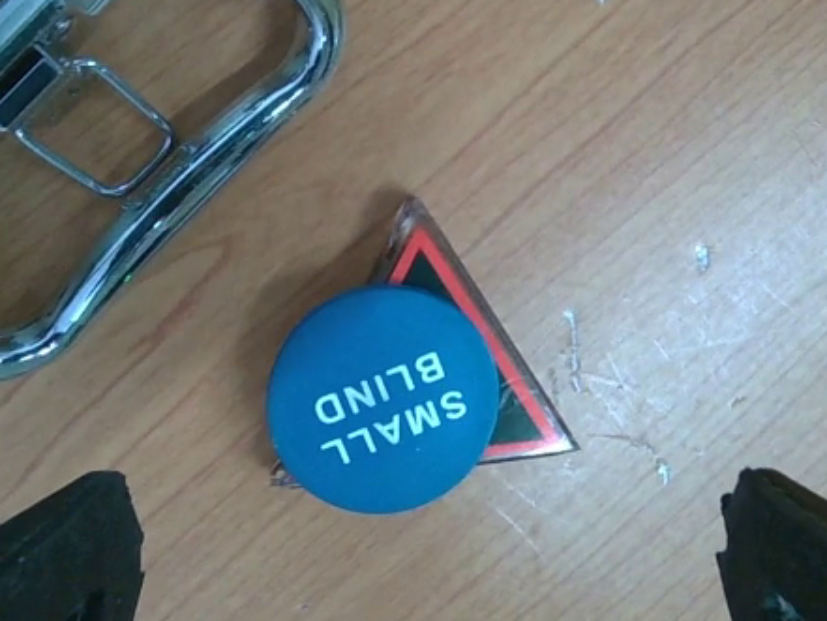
side shift to align with the round blue plastic disc at x=383, y=381: 1 centimeter to the left
TCP to the round blue plastic disc at x=383, y=381 along tool axis: 5 centimeters
